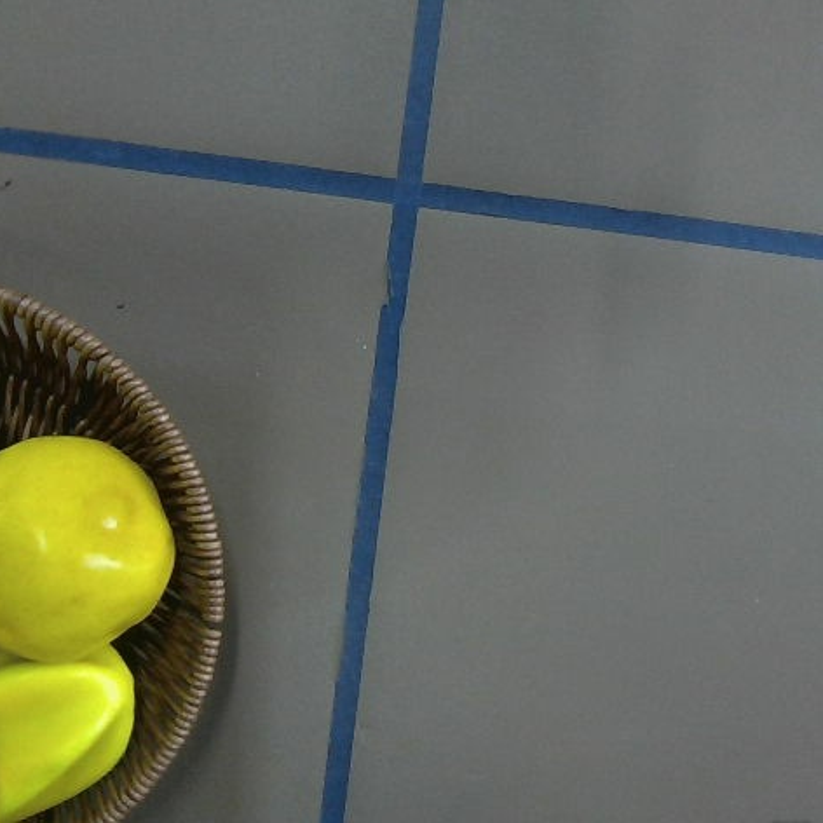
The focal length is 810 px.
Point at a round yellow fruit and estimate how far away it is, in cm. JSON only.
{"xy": [60, 544], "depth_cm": 25.7}
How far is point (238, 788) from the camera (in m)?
0.343
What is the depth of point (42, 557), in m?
0.254
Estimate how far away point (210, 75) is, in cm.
32.0
